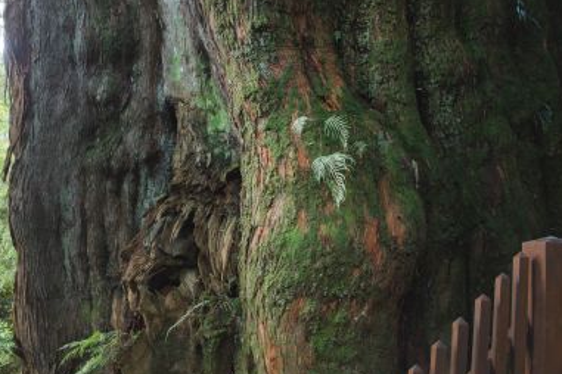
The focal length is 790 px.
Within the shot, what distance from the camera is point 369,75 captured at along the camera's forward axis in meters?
4.65

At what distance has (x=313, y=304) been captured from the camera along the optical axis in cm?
368

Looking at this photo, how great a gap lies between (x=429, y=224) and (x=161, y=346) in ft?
5.42

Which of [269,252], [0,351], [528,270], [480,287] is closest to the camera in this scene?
[528,270]

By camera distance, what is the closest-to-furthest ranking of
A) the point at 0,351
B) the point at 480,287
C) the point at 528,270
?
the point at 528,270, the point at 480,287, the point at 0,351

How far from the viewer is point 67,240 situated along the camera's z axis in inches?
209

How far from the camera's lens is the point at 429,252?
4.36 meters

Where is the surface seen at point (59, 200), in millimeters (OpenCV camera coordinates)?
(-1531, 96, 5376)

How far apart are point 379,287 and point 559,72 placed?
289 centimetres

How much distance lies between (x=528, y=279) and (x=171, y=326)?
85.2 inches

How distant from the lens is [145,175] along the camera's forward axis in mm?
5401

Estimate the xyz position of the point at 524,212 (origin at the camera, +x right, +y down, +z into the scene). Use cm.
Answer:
(146, 16, 489)

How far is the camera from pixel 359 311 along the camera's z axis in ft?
12.2

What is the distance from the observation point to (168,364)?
4445 mm

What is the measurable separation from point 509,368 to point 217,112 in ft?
8.90

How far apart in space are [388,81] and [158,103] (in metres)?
1.73

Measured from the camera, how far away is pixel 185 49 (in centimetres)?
539

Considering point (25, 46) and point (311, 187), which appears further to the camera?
point (25, 46)

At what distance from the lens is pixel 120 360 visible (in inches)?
174

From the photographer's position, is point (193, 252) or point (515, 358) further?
point (193, 252)

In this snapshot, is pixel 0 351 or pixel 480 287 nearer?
pixel 480 287

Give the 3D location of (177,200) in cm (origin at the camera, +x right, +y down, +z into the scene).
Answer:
(-64, 9, 490)

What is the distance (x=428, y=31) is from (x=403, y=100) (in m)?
0.54
